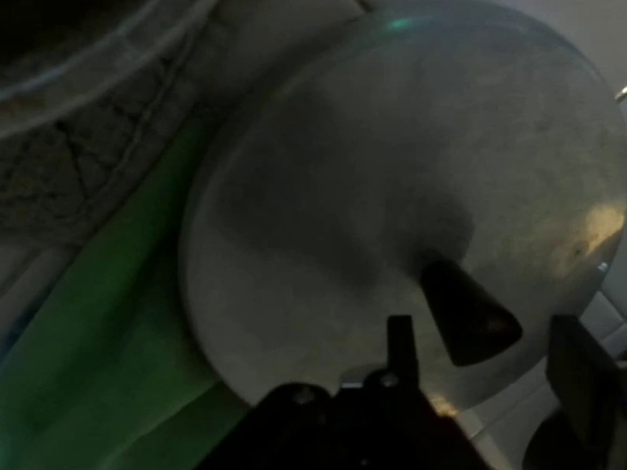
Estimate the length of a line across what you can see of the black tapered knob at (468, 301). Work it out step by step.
Physical size ≈ 3.2 cm
Endpoints: (451, 260), (492, 357)
Size in the image = √((492 - 451)² + (357 - 260)²) = 105 px
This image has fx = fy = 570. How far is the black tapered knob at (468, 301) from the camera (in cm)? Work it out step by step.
Distance from the camera = focal length · physical size / size in the image = 570 · 3.2 / 105 = 17.4 cm
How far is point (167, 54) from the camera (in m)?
0.14
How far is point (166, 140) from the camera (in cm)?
15.1
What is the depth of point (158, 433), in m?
0.19
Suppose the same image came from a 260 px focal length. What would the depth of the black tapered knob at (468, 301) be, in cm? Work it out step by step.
Distance from the camera = focal length · physical size / size in the image = 260 · 3.2 / 105 = 7.9 cm
